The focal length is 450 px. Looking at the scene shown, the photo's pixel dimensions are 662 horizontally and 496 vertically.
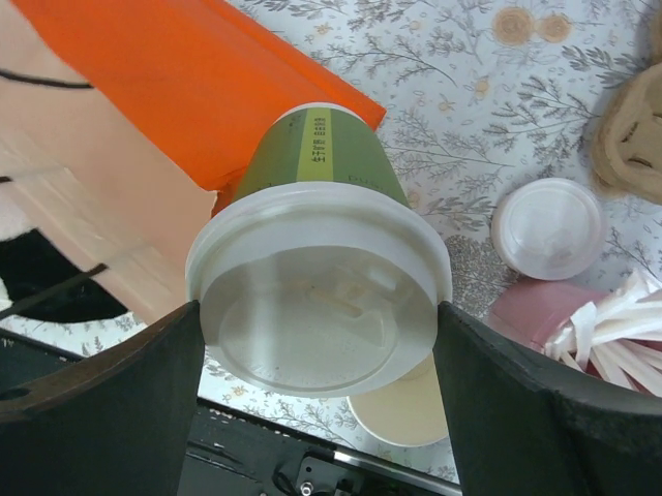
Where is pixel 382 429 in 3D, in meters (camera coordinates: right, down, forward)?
(0.037, 0.130, 0.320)

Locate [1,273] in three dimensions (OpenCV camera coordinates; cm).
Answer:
(-34.6, 2.7, 45.7)

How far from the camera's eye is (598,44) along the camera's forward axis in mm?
444

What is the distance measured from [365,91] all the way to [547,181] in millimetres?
201

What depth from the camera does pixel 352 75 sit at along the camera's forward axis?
18.62 inches

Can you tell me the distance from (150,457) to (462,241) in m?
0.410

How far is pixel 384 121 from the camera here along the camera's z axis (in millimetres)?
471

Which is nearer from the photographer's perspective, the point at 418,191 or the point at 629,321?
the point at 629,321

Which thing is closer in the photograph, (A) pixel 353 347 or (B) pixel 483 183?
(A) pixel 353 347

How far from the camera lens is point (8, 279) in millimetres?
469

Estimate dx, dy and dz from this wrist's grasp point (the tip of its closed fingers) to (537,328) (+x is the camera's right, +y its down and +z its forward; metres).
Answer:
(0.156, 0.039, 0.181)

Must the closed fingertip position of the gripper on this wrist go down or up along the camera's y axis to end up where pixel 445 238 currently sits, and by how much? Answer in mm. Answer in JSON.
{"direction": "up", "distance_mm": 30}

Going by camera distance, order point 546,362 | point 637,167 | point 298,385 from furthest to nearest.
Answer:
1. point 637,167
2. point 298,385
3. point 546,362

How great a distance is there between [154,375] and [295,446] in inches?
17.05

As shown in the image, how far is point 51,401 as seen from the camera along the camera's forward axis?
0.217 feet

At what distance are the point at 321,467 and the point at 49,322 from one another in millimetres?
361

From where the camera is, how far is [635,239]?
44.4cm

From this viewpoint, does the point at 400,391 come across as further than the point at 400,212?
Yes

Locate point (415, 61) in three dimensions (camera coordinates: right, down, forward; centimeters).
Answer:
(8.7, -19.3, 46.5)

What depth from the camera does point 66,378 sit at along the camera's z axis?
0.082 m

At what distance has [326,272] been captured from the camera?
0.407ft

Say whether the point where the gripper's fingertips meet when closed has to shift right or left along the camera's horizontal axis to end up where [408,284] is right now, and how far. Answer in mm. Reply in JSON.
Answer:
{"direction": "right", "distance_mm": 26}

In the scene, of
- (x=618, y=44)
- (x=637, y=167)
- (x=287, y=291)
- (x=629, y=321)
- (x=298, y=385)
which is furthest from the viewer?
(x=618, y=44)

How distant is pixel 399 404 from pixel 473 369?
0.763 ft

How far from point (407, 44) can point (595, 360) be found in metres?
0.345

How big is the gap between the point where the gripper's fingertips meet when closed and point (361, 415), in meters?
0.201

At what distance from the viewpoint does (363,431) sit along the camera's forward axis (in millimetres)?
481
